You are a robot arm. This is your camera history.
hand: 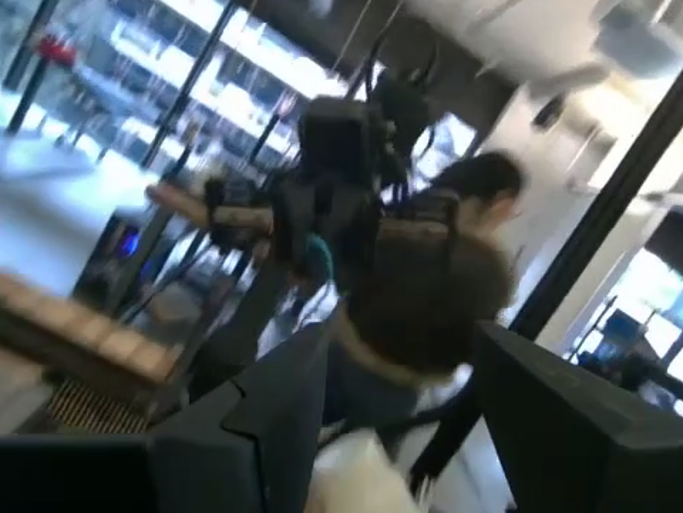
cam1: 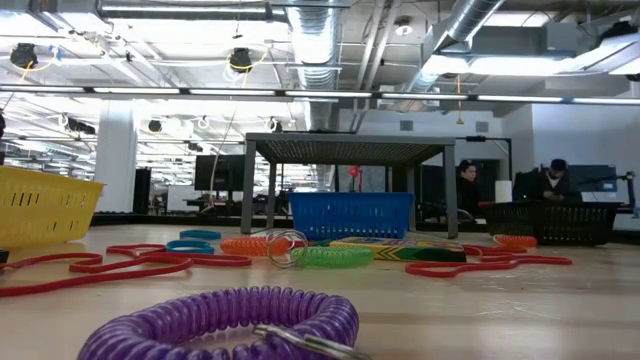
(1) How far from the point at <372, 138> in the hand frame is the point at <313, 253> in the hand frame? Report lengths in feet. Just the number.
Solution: 0.3
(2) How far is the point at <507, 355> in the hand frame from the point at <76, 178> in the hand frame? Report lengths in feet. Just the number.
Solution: 14.3
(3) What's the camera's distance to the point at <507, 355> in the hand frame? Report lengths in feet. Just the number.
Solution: 0.3
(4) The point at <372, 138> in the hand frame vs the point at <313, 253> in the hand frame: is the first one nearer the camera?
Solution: no
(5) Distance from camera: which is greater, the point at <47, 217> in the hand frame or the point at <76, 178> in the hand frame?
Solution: point at <76, 178> in the hand frame
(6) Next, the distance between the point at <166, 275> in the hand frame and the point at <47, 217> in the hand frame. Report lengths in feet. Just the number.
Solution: 3.4
